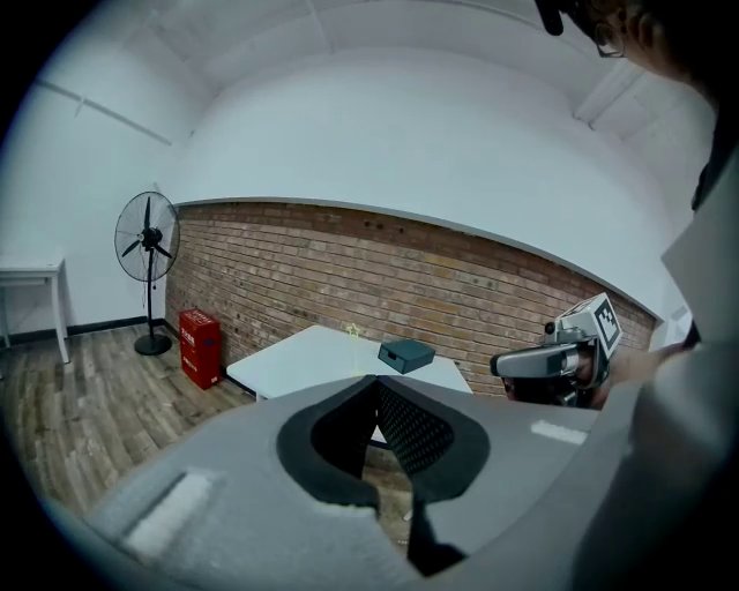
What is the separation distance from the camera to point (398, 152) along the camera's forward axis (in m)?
0.730

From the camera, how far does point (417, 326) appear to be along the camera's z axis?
892mm

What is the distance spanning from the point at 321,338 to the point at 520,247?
109.2 centimetres

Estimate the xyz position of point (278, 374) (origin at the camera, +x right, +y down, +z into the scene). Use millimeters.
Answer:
(-276, 244, 460)

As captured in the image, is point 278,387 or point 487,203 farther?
point 487,203

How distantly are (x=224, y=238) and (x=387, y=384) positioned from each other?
1.597 meters

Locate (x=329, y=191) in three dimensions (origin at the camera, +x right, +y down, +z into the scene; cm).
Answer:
(-21.0, -52.1, 79.7)

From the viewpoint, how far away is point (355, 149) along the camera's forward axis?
764mm

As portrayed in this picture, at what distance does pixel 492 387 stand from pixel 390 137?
1.505 m

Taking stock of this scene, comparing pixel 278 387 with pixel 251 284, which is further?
pixel 251 284

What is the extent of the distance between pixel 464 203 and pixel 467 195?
4.5cm

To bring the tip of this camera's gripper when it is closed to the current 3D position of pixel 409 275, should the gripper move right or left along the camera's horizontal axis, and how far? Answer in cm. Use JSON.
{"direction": "right", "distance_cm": 19.1}

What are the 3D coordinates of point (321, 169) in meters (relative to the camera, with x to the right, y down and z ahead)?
(-0.264, -0.666, 0.797)

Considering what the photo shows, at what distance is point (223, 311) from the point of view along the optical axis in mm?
1114

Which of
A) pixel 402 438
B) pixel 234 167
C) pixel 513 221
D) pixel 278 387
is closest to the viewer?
pixel 402 438

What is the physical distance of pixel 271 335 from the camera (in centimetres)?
104.0

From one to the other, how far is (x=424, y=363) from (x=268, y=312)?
0.974 m

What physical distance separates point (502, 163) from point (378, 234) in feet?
2.540

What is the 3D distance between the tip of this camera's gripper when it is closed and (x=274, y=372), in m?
0.500

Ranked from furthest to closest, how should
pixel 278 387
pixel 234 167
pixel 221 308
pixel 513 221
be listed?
pixel 221 308, pixel 234 167, pixel 513 221, pixel 278 387

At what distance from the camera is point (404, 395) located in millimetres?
77

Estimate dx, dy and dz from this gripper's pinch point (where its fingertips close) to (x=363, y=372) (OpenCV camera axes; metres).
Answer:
(-0.037, 0.232, 0.487)

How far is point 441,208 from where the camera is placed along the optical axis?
0.719 metres

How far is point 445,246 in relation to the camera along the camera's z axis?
2.803 ft

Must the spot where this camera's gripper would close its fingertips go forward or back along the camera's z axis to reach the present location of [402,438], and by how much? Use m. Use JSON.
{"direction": "back", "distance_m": 0.037}

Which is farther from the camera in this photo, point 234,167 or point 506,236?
point 234,167

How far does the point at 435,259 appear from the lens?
86.5cm
